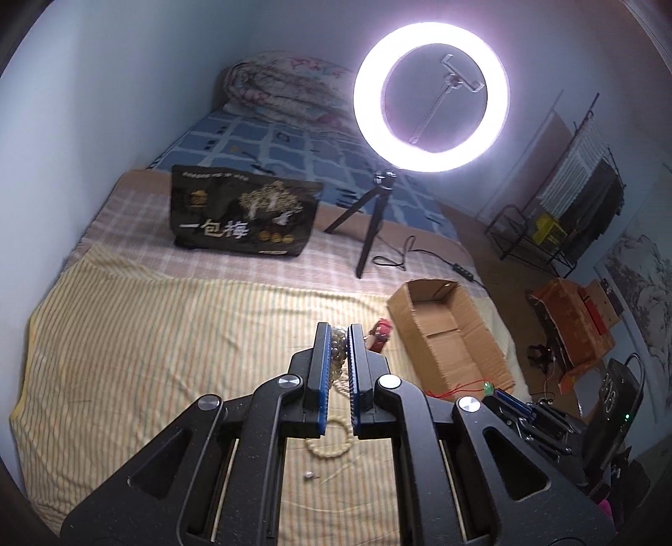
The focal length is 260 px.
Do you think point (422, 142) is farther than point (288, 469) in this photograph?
Yes

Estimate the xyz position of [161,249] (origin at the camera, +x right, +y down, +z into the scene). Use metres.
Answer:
(-0.287, -0.025, 0.352)

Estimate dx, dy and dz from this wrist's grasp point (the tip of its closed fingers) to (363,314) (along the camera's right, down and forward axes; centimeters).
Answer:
(4.5, 4.9, 29.8)

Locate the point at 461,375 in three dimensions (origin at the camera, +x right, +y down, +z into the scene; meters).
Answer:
(0.227, 0.202, 0.403)

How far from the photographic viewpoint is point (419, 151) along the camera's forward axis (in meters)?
0.371

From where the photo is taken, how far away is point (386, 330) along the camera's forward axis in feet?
1.179

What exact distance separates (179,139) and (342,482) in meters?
0.937

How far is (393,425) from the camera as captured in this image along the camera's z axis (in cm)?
6.4

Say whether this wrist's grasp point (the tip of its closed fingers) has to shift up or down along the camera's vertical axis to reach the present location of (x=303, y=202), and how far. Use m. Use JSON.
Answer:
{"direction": "up", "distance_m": 0.132}

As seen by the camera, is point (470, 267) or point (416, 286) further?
point (470, 267)

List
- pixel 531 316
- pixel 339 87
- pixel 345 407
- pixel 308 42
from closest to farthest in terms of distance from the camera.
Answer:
1. pixel 345 407
2. pixel 339 87
3. pixel 308 42
4. pixel 531 316

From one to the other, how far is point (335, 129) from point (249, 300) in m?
0.953

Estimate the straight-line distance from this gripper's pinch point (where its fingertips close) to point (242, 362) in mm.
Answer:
225

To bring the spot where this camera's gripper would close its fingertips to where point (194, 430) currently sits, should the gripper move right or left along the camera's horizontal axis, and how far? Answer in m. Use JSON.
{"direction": "left", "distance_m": 0.037}

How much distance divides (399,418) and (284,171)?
0.715m

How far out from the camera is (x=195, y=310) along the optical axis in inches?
12.37

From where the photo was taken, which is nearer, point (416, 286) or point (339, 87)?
point (416, 286)

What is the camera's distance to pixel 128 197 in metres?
0.383

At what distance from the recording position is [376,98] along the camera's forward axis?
293 millimetres

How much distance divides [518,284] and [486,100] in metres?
1.776

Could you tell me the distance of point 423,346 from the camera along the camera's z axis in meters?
0.357

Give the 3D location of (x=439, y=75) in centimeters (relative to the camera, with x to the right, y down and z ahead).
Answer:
(14.9, -27.5, 28.1)

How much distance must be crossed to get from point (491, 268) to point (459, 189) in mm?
747

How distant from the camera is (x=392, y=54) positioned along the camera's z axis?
242mm

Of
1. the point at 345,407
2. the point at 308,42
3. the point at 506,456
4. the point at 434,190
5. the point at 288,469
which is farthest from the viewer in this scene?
the point at 434,190

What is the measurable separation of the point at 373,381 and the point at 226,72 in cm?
126.1

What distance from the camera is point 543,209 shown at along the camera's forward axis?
179.4cm
